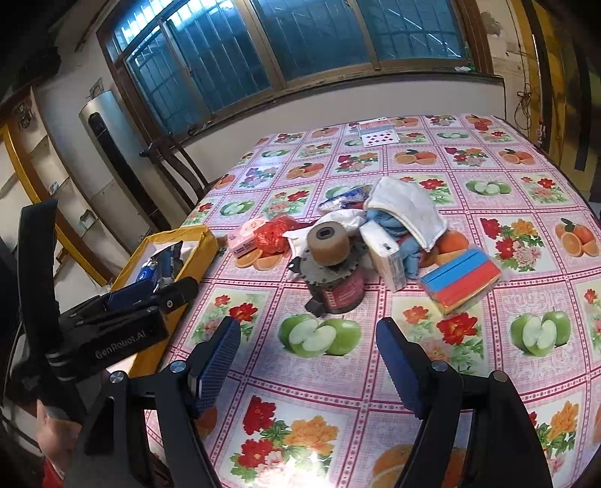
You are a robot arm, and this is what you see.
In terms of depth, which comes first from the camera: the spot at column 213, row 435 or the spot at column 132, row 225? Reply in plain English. The nearer one is the spot at column 213, row 435.
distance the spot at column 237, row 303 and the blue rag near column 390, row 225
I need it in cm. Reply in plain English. The distance is about 21.1 cm.
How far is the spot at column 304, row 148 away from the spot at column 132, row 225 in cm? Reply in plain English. Straight line: 203.6 cm.
